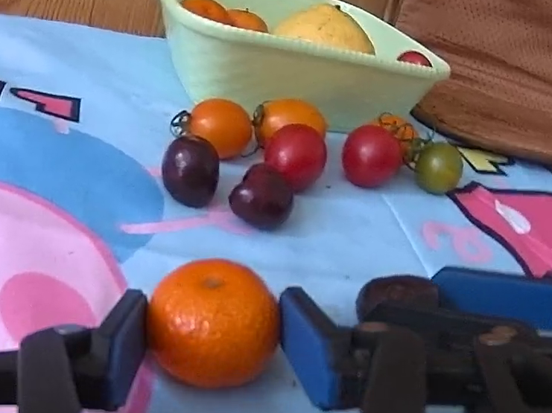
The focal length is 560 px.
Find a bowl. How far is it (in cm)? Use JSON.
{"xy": [250, 67], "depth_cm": 27.6}
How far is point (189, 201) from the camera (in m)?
0.219
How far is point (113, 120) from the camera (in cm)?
26.7
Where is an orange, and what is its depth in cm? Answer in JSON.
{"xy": [213, 326], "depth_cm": 13.3}
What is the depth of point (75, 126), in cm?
25.2
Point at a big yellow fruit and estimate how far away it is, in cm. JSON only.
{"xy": [325, 24], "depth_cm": 29.6}
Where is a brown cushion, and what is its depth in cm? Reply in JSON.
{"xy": [548, 13], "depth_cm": 44.9}
